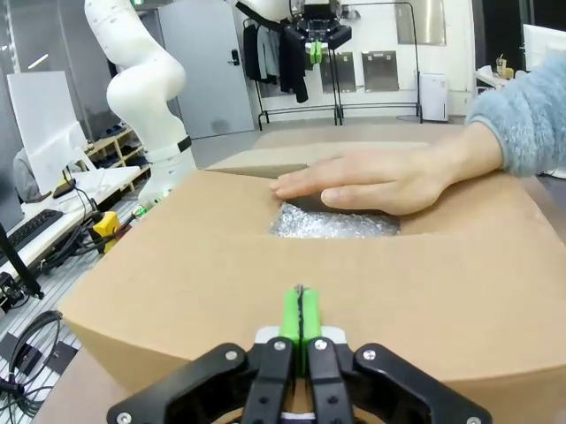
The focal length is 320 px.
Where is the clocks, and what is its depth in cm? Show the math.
Position in the image: (334, 222)
Opposite edges: (277, 219), (399, 227)
Size in pixels = √((399 - 277)² + (227 - 219)²) = 122 px
Physical size ≈ 10.0 cm
Distance from the camera = focal length · physical size / size in pixels = 320 · 10.0 / 122 = 26.2 cm
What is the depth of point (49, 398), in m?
0.218
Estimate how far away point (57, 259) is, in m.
0.639
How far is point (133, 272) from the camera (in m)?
0.197
